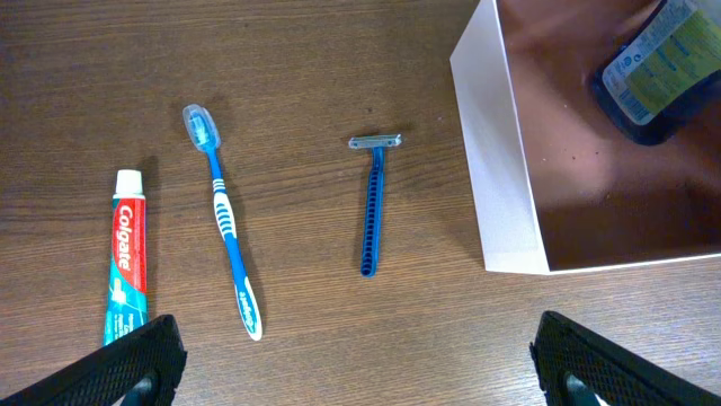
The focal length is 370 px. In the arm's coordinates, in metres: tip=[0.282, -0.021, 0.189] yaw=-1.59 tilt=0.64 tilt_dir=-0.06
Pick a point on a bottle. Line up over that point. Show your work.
Bottle: pixel (657, 84)
Going straight down, the gripper lands at: (353, 291)
Error right in the image ≈ 0.220 m
Error up in the image ≈ 0.150 m
Image right, in the arm's axes = (cos(yaw), sin(yaw)) = (cos(-1.59), sin(-1.59)) = (-0.019, -1.000)
Image up, in the arm's axes = (-sin(yaw), cos(yaw)) = (1.000, -0.019)
Move = error right × image right + error up × image up = 0.220 × (-0.019, -1.000) + 0.150 × (1.000, -0.019) = (0.146, -0.223) m
Goal = tip + move = (0.282, -0.021) + (0.146, -0.223) = (0.428, -0.244) m
Distance to move = √(0.146² + (-0.223)²) = 0.267 m
Lined up before moving (within 0.02 m)? 0.267 ≥ 0.02, so no
